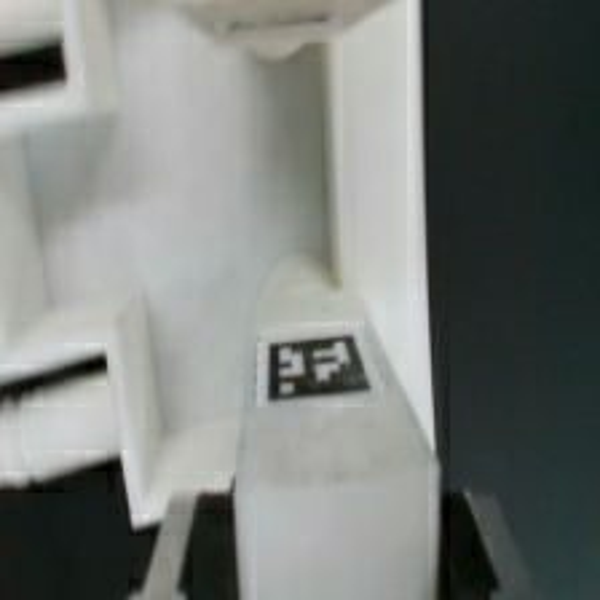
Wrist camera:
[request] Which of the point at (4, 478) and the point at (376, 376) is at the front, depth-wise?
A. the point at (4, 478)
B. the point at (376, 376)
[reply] B.
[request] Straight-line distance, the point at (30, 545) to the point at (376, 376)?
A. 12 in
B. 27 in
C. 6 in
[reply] C.
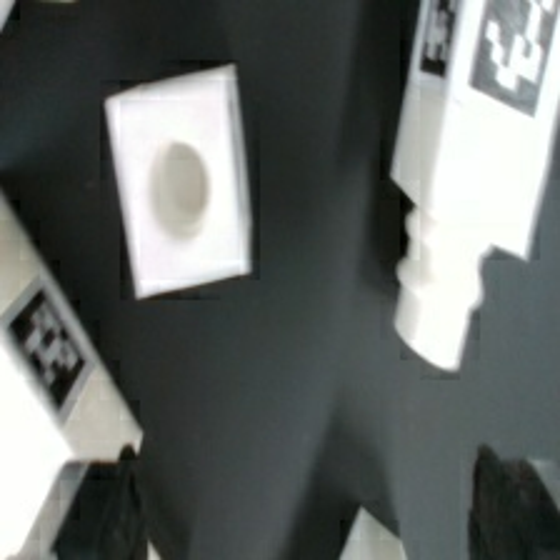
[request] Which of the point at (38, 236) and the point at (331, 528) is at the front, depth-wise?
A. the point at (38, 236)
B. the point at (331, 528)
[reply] A.
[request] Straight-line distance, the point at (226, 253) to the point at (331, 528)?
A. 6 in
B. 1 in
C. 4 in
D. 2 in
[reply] C.
